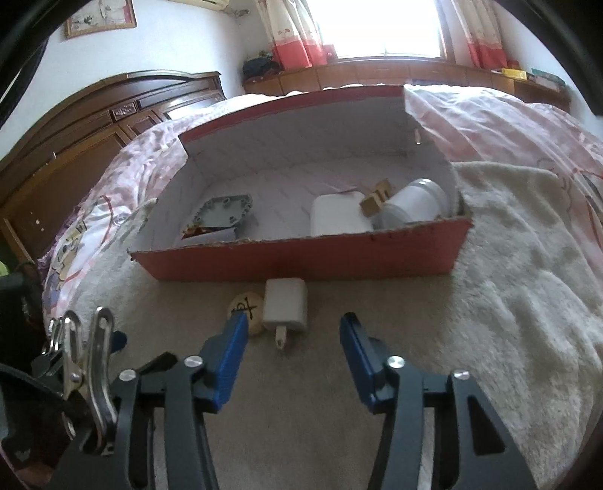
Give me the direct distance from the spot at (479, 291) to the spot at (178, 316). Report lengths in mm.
240 mm
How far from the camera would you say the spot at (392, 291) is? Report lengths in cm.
14.4 cm
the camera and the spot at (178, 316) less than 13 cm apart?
No
